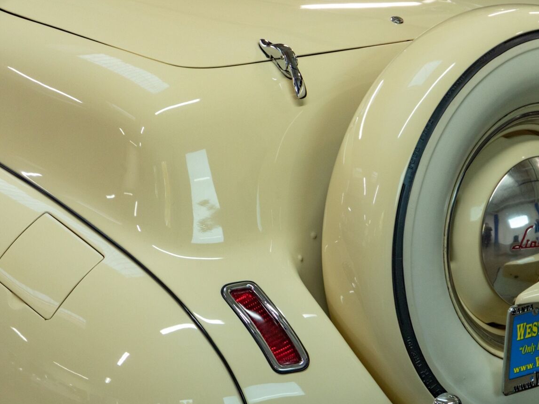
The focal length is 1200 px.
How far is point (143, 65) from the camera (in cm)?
220.5
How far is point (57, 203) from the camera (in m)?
2.194
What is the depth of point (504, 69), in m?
2.166
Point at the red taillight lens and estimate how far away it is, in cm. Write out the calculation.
Location: (266, 326)
Opposite edges: (234, 284), (299, 369)
Size in pixels = sqrt((299 - 234)^2 + (369 - 284)^2) = 107 px
Physical size: about 19.0 cm
Distance from the camera = focal length * physical size / size in pixels = 1200 * 19.0 / 107 = 213.1 cm
